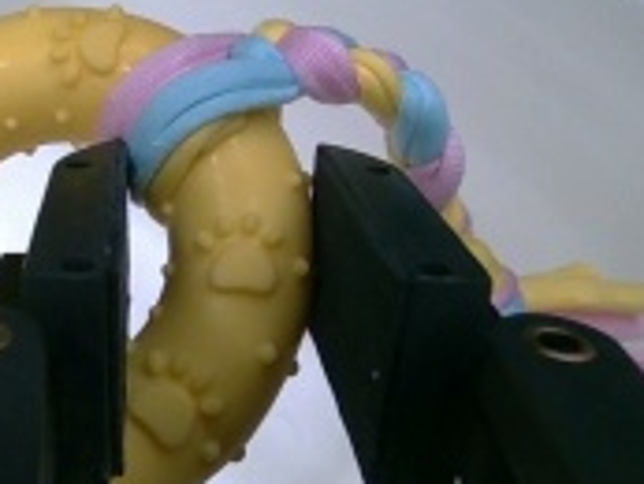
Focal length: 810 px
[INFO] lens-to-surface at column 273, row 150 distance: 94 millimetres
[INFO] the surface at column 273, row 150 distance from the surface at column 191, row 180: 10 millimetres
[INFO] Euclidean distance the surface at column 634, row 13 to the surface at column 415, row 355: 148 millimetres
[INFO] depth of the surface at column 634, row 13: 195 millimetres
